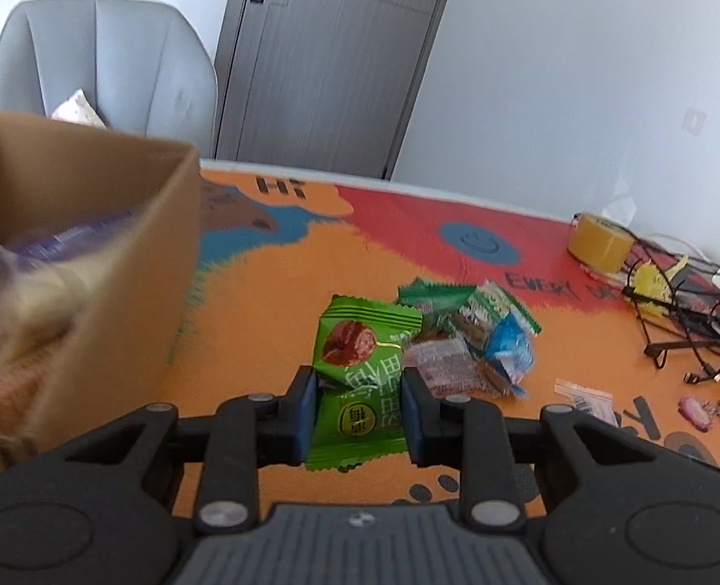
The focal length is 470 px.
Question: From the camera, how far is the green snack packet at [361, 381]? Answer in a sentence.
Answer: The green snack packet at [361, 381] lies at roughly 140mm from the camera.

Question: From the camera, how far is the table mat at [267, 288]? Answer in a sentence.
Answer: The table mat at [267, 288] lies at roughly 320mm from the camera.

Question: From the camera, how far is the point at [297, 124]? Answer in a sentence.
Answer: The point at [297, 124] lies at roughly 1858mm from the camera.

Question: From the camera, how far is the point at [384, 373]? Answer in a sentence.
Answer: The point at [384, 373] lies at roughly 144mm from the camera.

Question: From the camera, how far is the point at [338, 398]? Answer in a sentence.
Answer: The point at [338, 398] lies at roughly 138mm from the camera.

